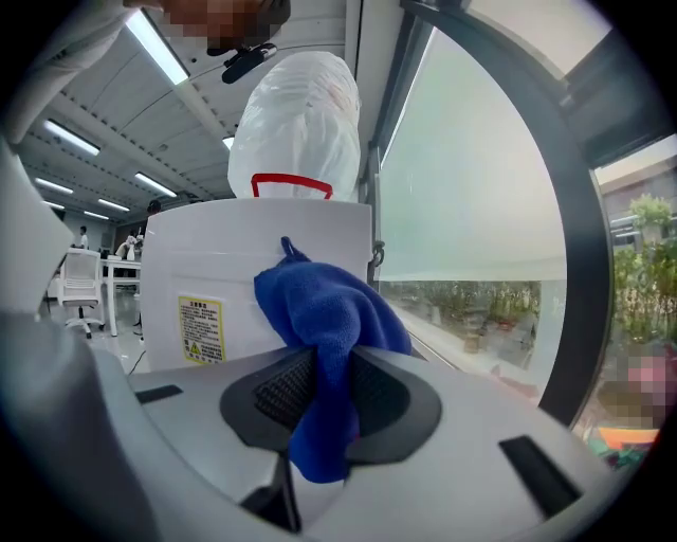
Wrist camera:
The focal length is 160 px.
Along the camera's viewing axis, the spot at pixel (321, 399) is 0.09 m out.
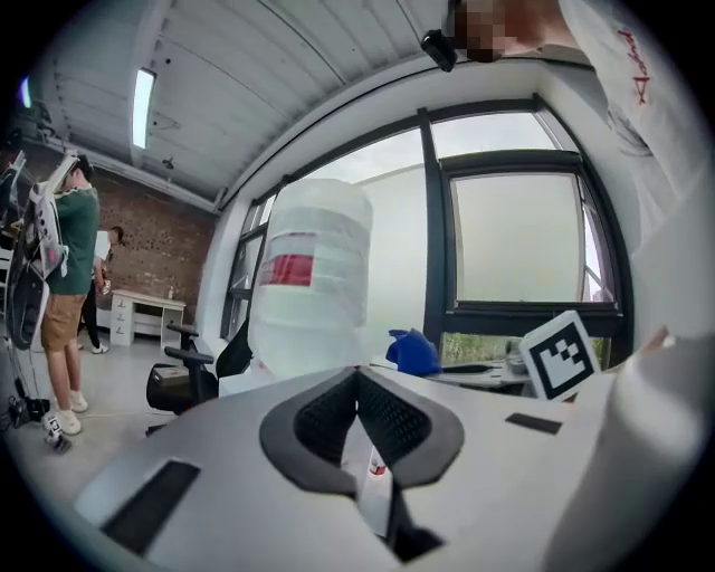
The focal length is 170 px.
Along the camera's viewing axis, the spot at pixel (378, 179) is 1.10 m out.
